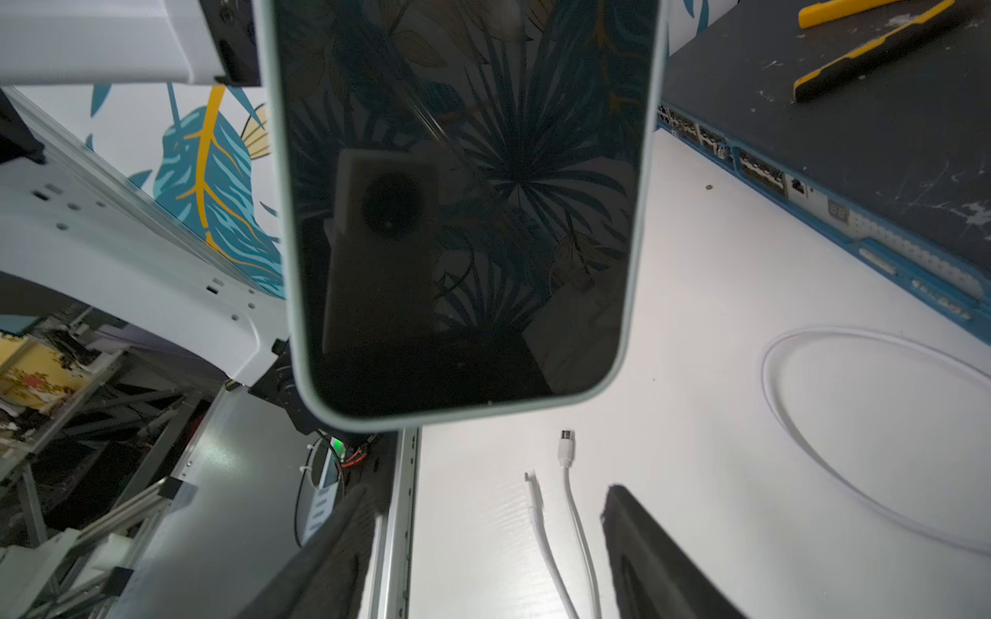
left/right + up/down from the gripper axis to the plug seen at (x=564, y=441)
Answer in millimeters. Right 59 millimeters / down 123 millimeters
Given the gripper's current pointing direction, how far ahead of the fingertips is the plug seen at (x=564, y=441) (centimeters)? 13.7 centimeters
